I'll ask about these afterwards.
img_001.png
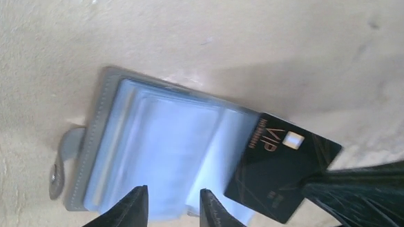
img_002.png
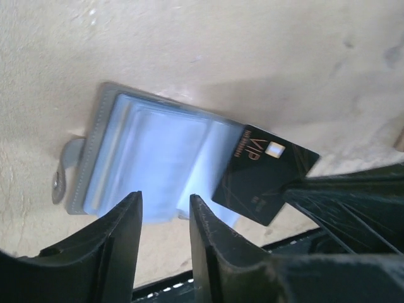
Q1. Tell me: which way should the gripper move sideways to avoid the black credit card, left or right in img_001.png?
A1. left

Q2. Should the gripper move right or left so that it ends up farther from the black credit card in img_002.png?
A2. left

